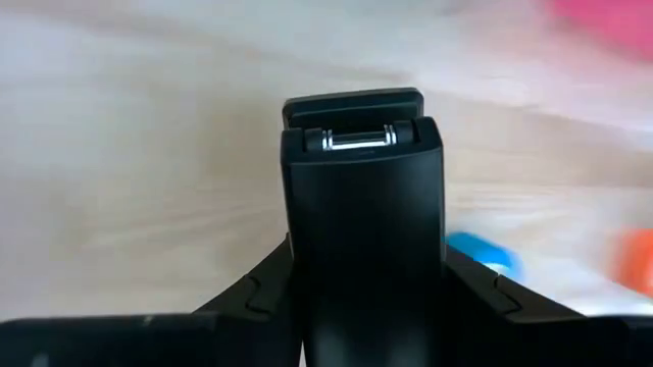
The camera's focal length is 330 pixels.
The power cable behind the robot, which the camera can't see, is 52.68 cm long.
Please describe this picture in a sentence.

A black object with a shiny metal pin near its top stands out in front of a pale, blurry surface, with a few brightly coloured things out of focus at the right.

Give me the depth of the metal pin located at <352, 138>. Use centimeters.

6.9 cm

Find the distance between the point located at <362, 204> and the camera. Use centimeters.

6.6 cm

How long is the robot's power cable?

52.68 cm

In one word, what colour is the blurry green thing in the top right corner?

Pink

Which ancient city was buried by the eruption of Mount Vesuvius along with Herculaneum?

Pompeii

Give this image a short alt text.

Black object above a pale surface

